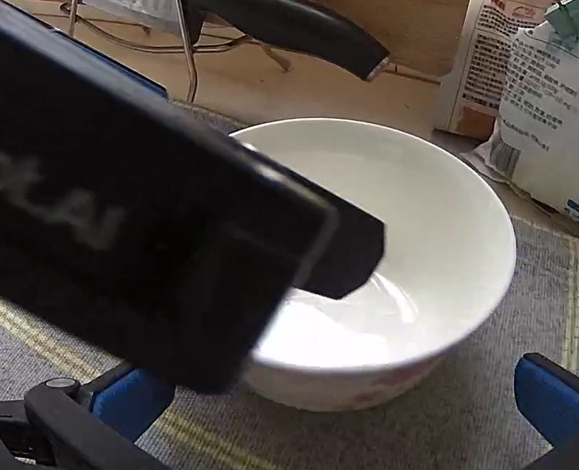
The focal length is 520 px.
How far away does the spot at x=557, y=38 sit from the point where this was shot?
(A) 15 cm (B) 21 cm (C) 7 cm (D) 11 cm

(B) 21 cm

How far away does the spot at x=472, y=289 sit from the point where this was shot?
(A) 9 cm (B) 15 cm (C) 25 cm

(B) 15 cm

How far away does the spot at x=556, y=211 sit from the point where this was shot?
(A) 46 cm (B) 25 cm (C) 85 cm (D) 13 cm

(B) 25 cm

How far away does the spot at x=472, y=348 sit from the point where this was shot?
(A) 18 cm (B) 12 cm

(A) 18 cm

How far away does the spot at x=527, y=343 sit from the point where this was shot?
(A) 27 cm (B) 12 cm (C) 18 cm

(C) 18 cm

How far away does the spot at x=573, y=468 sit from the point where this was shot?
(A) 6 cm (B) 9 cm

(A) 6 cm

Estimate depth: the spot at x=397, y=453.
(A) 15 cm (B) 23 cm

(A) 15 cm

